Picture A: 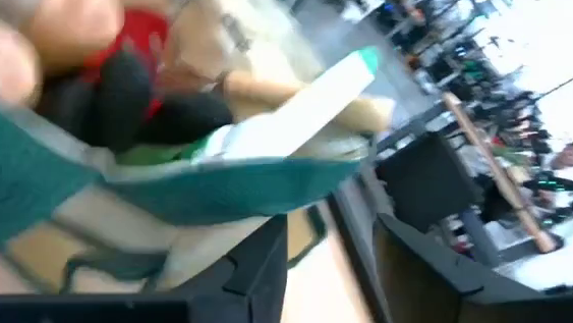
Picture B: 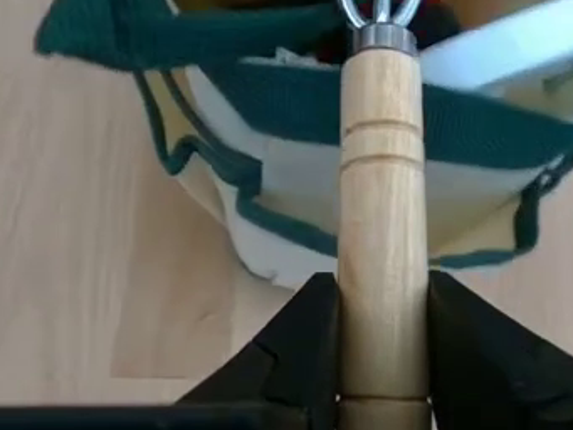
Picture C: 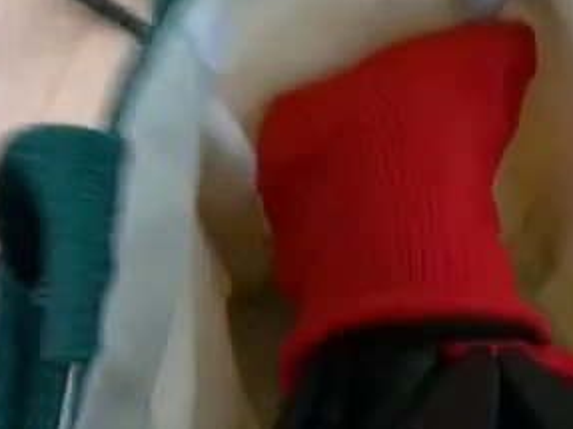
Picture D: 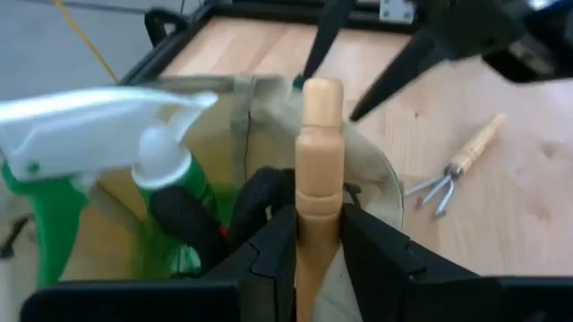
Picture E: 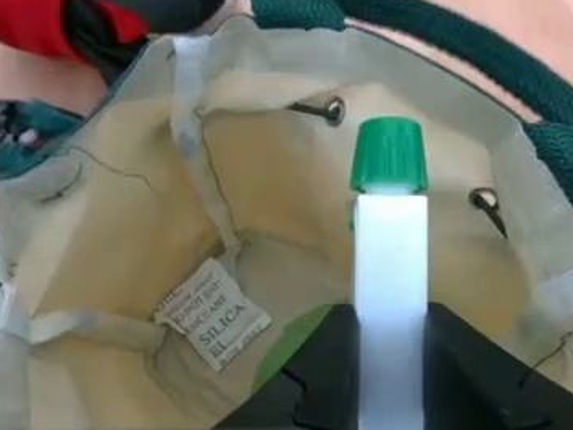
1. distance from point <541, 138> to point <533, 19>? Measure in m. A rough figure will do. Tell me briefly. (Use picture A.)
Roughly 1.82 meters in a straight line.
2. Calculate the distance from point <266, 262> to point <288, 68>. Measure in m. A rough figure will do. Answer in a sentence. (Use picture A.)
The distance is about 0.14 meters.
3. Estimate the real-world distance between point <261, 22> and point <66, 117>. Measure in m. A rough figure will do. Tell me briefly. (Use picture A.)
Roughly 0.14 meters.
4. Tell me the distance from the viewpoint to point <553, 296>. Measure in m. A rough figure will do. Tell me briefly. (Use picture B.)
Around 0.29 meters.
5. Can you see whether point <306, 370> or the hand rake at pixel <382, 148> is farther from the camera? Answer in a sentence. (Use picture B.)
The hand rake at pixel <382, 148> is the farther one.
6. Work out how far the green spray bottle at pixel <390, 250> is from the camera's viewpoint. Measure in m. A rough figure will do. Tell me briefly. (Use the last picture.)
0.10 meters, roughly.
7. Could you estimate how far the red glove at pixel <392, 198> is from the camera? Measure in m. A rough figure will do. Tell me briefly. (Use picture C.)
0.13 meters.
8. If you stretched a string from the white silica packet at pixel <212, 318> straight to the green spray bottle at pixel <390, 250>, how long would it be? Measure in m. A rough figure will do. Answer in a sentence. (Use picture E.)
My estimate is 0.15 meters.
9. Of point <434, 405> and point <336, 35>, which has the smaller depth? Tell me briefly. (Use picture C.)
Point <434, 405>, I think.
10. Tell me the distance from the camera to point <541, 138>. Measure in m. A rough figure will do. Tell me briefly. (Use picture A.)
Looks like 2.71 meters.
